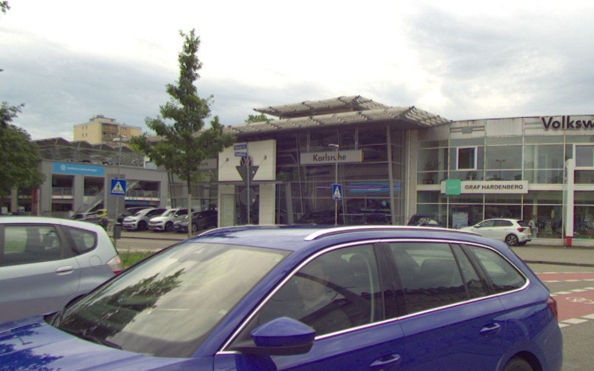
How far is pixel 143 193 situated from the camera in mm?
79163

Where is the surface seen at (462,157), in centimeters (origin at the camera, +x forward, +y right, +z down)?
(4024, 1174, -188)

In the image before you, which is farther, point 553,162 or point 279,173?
point 279,173

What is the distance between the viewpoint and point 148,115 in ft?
56.8

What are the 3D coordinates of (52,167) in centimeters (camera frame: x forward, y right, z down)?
(6652, -2894, -196)

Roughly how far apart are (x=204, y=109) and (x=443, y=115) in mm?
21594

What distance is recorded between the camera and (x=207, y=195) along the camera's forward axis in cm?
5239

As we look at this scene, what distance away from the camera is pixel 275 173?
4319cm

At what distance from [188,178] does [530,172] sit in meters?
24.4

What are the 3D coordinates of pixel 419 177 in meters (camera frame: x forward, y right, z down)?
(37.17, 8.07, -0.48)

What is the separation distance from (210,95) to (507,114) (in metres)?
22.7

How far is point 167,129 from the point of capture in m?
16.9

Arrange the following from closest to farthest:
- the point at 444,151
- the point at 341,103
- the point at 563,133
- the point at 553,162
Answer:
the point at 563,133, the point at 553,162, the point at 444,151, the point at 341,103

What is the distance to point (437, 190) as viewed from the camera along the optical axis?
36.9m

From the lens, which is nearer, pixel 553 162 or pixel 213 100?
pixel 213 100

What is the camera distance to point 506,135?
3479 centimetres

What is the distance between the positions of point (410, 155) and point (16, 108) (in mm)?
23301

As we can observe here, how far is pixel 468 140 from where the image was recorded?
3622cm

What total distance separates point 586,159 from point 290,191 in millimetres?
19589

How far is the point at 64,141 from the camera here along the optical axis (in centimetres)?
6904

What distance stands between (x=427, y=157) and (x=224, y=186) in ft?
48.6

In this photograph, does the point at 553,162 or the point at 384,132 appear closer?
the point at 553,162

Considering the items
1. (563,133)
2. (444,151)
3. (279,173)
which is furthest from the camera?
(279,173)
